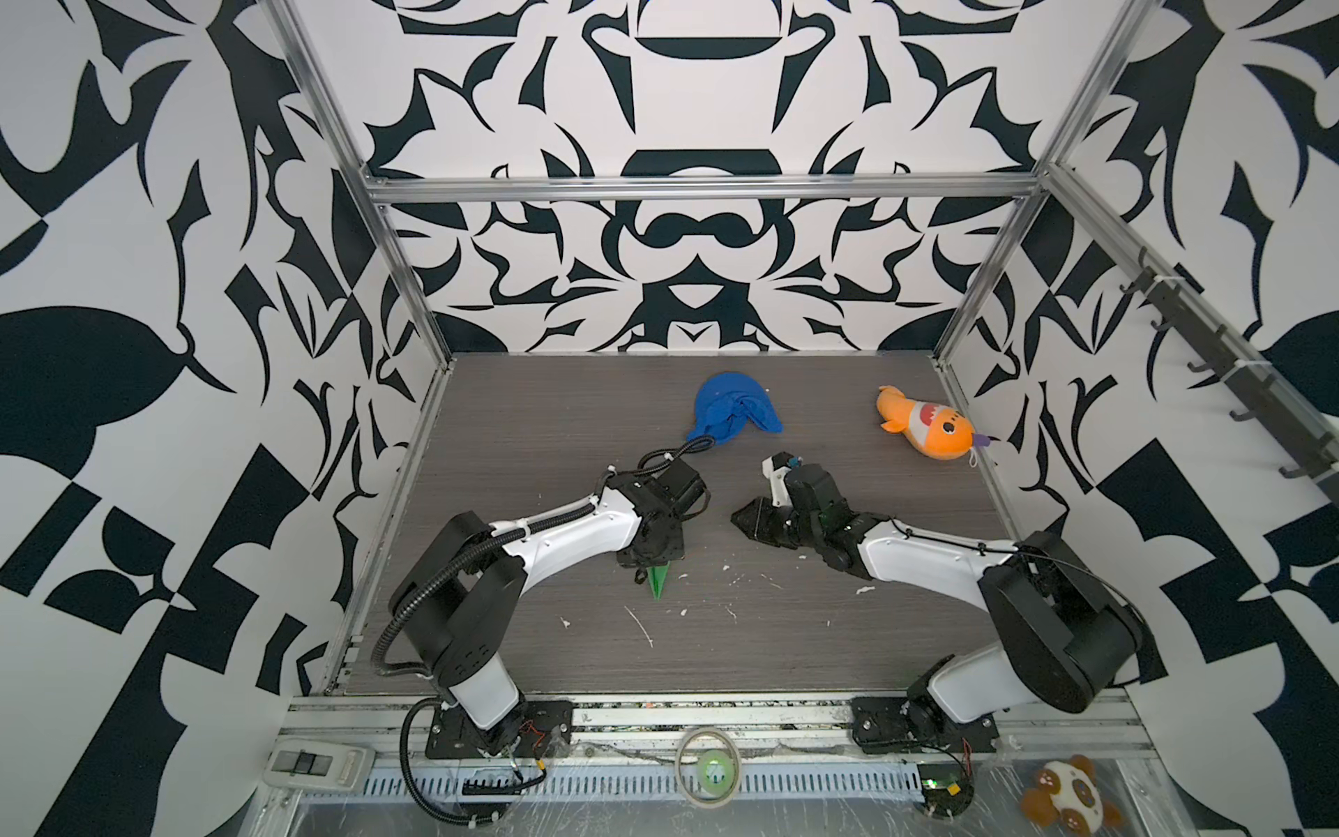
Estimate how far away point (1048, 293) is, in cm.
95.5
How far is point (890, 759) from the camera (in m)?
0.733
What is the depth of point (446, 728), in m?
0.750
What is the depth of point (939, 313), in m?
1.205
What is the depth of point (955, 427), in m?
0.999
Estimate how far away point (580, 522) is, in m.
0.555
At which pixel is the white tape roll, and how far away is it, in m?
(678, 777), 0.703 m
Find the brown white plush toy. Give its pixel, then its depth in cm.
(1067, 794), 68.2 cm
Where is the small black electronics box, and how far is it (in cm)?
(948, 789), 71.6 cm
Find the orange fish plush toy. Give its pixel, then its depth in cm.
(940, 431), 99.8 cm
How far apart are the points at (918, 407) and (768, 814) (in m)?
0.736
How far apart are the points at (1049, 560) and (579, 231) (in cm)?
91.0
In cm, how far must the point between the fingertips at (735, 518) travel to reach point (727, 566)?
8.5
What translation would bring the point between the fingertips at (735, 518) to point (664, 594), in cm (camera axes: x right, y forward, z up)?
-12.0, -4.4, -11.5
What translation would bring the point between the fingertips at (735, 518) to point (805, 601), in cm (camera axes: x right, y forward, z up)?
11.2, -3.1, -13.1
